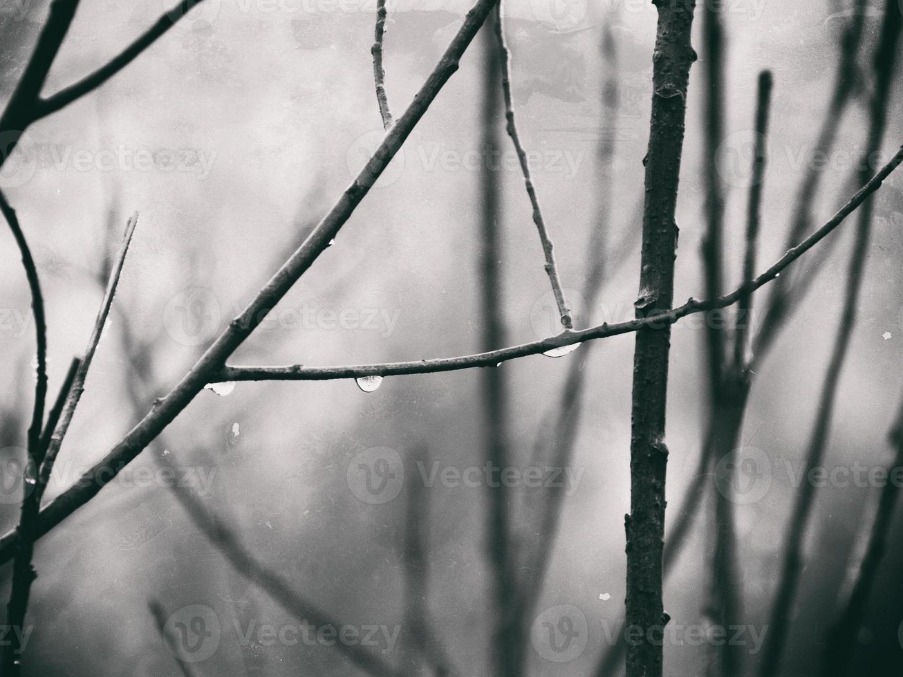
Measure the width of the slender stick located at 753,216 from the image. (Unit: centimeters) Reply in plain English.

The estimated width of the slender stick located at 753,216 is 0.7 cm.

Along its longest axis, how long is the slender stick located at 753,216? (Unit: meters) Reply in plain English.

In the real world, the longest dimension of the slender stick located at 753,216 is about 0.170 m.

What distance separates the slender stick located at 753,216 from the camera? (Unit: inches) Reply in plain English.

Seen from the camera, the slender stick located at 753,216 lies at a depth of 16.6 in.

